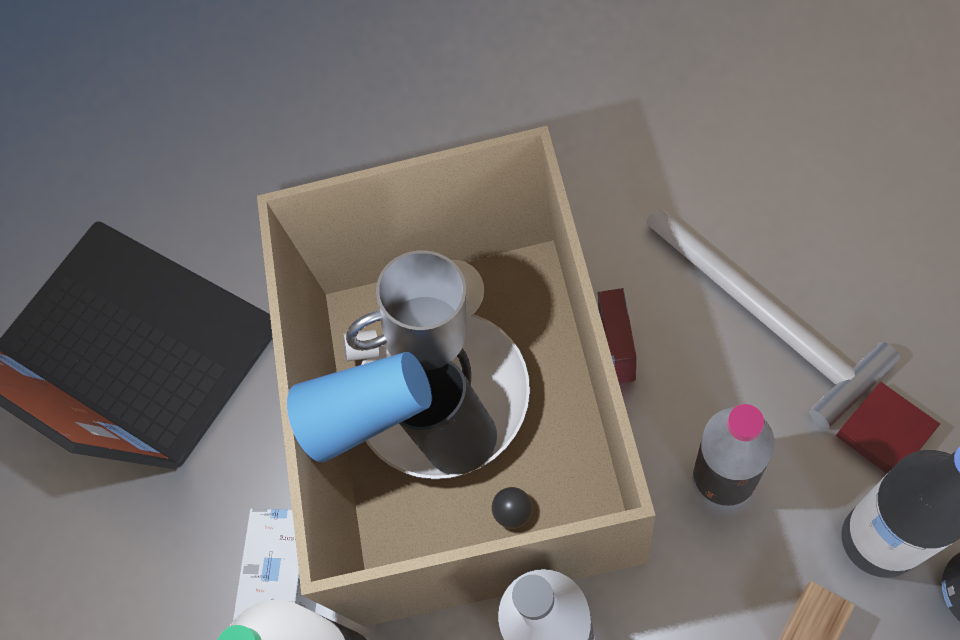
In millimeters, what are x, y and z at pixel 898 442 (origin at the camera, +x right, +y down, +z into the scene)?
(427, 125, 982)

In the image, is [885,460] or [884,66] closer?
[885,460]

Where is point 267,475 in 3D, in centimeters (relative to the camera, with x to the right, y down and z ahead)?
(-23.8, 17.5, 107.9)

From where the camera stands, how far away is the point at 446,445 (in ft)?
3.09

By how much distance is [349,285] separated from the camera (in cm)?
115.2

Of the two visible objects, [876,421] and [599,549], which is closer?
[599,549]

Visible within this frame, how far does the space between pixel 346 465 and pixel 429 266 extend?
0.879 ft

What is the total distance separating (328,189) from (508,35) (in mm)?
451

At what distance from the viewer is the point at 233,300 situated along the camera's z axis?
1164 mm

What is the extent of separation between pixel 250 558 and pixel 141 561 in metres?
0.17

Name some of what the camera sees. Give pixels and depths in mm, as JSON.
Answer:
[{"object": "laptop", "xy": [127, 353], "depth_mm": 1152}, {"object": "mug", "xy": [461, 429], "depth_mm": 932}]

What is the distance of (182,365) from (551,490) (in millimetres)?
460

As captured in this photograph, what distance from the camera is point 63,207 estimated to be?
126.9 centimetres

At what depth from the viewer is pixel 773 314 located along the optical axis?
105.2 centimetres

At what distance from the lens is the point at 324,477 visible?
3.071 ft

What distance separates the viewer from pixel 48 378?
1.15 metres

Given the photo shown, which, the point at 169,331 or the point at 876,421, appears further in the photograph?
the point at 169,331

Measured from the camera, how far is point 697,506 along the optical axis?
1.00 m
